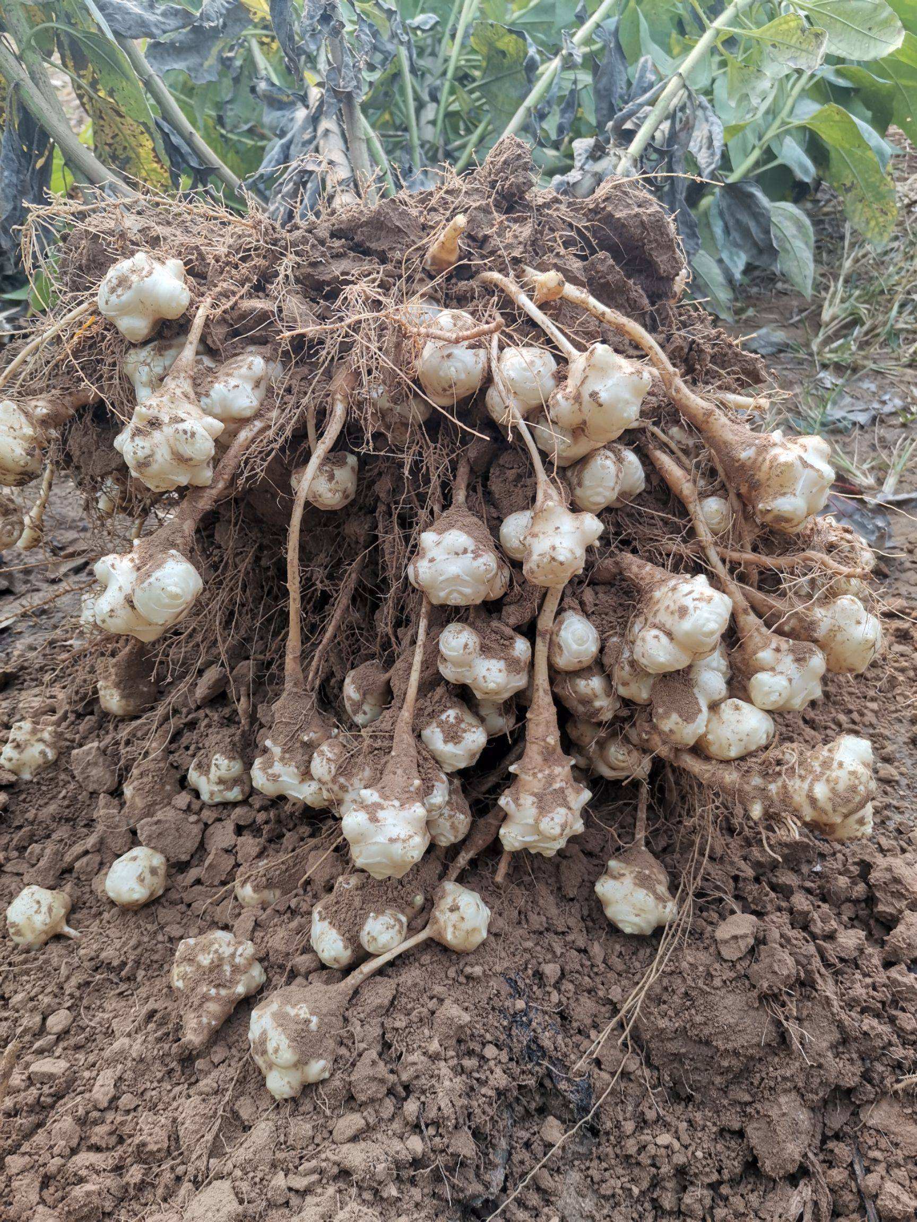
How much is the width of the white tuber at (x=213, y=982), in centimetres?
Answer:
4.9
which of the white tuber at (x=213, y=982) and the green leaf at (x=855, y=173) does the camera see from farther away
Answer:
green leaf
I'm wondering how far the green leaf at (x=855, y=173) is from the white tuber at (x=213, y=982). In centimetres, please.
Answer:
90.4
Work out how long the white tuber at (x=213, y=982) is. In centimetres, please.
Answer:
7.0
